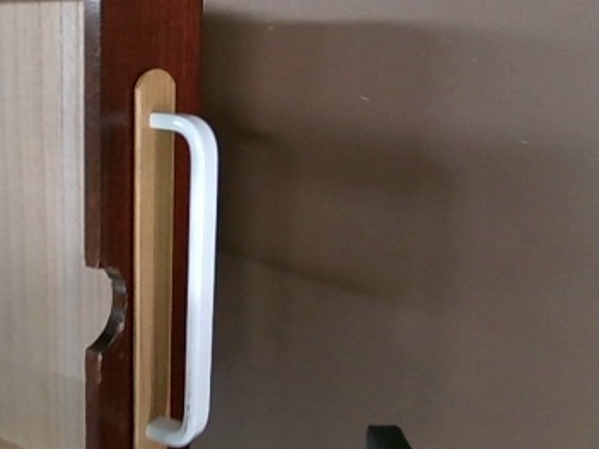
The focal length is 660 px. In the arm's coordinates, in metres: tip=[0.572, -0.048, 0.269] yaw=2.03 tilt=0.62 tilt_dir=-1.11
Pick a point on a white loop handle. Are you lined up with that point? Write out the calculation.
White loop handle: at (202, 272)
Going straight down, the gripper lands at: (461, 219)
Gap right in the image: about -0.084 m
Gap up in the image: about -0.011 m
Image right, in the arm's axes = (cos(yaw), sin(yaw)) = (cos(2.03), sin(2.03)) = (-0.443, 0.896)
Image up, in the arm's axes = (-sin(yaw), cos(yaw)) = (-0.896, -0.443)
Move = gap right * image right + gap up * image up = -0.084 * (-0.443, 0.896) + (-0.011) * (-0.896, -0.443) = (0.047, -0.070) m
Target = tip + move = (0.572, -0.048) + (0.047, -0.070) = (0.619, -0.118) m
Distance to move = sqrt(0.047^2 + (-0.070)^2) = 0.084 m
Lined up (within 0.02 m)? 0.084 >= 0.02, so no
